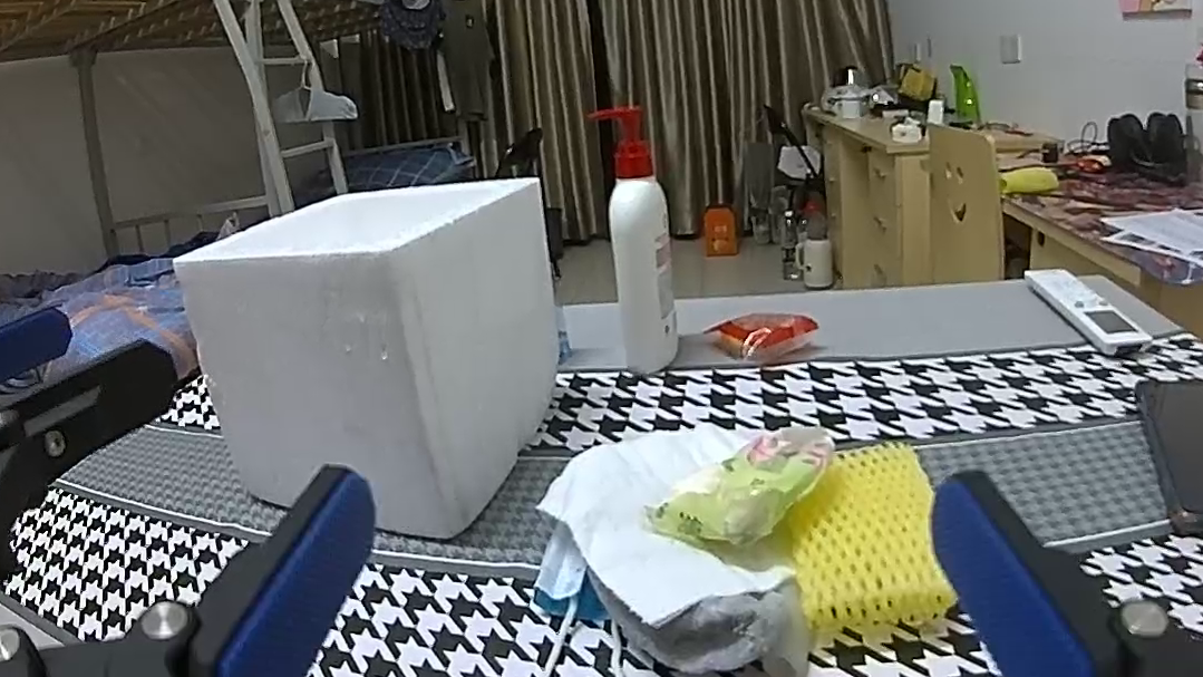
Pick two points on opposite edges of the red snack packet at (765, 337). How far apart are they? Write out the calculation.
Actual span ~ 7.9 cm
Edges: (712, 337), (811, 337)
Span in pixels = 811 - 712 = 99 px
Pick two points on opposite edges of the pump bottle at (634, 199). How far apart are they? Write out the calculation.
Actual span ~ 20.1 cm
Edges: (622, 107), (657, 370)
Span in pixels = sqrt((657 - 622)**2 + (370 - 107)**2) = 265 px
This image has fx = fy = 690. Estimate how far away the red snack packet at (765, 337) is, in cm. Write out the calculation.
Depth = focal length * actual span / span in pixels = 690 * 7.9 / 99 = 55.1 cm
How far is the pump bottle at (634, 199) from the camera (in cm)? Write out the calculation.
Depth = focal length * actual span / span in pixels = 690 * 20.1 / 265 = 52.3 cm
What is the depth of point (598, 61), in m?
3.986
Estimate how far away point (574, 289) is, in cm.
333.3
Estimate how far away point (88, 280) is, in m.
1.364
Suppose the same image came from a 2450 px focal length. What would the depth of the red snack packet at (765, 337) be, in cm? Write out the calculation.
Depth = focal length * actual span / span in pixels = 2450 * 7.9 / 99 = 195.5 cm
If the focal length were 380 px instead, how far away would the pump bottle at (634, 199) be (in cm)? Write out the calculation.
Depth = focal length * actual span / span in pixels = 380 * 20.1 / 265 = 28.8 cm
